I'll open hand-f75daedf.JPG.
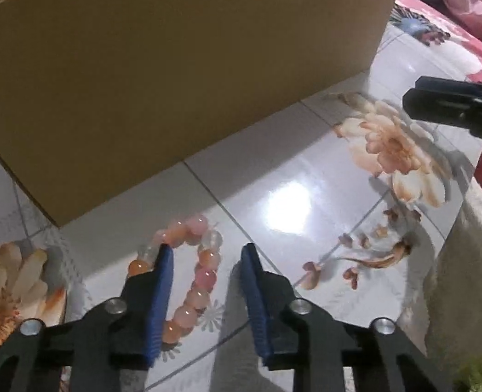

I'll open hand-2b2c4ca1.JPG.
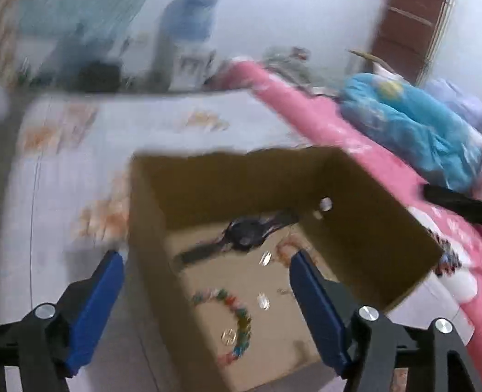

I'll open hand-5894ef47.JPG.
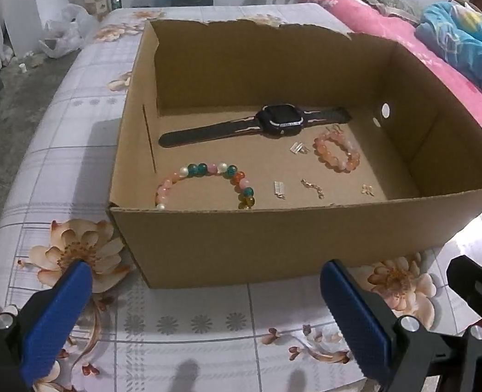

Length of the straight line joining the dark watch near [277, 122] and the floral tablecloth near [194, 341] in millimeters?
roughly 227 millimeters
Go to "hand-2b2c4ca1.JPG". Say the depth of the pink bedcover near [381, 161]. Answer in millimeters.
roughly 624 millimeters
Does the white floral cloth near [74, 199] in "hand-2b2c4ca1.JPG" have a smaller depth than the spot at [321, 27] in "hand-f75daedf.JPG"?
no
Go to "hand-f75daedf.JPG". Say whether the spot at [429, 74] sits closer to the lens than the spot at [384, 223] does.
no
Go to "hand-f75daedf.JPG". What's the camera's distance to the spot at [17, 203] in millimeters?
roughly 126 millimeters
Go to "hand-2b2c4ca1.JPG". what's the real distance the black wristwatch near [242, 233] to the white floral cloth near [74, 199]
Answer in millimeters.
roughly 217 millimeters
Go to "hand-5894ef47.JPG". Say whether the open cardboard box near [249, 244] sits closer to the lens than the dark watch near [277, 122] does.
yes
